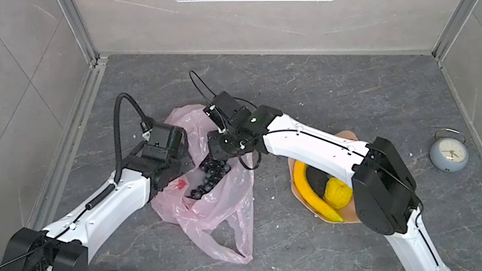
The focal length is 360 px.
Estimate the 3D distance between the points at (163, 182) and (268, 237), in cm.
33.6
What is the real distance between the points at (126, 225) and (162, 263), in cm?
13.0
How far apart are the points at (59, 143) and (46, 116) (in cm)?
10.5
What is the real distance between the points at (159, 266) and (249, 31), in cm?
72.4
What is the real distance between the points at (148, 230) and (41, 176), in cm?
36.5
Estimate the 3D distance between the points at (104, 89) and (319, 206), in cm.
73.8
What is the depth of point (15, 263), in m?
0.42
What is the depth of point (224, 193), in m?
0.86
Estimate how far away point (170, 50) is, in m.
1.26
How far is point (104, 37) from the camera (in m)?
1.22
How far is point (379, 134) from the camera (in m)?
1.03
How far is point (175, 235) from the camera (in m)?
0.86
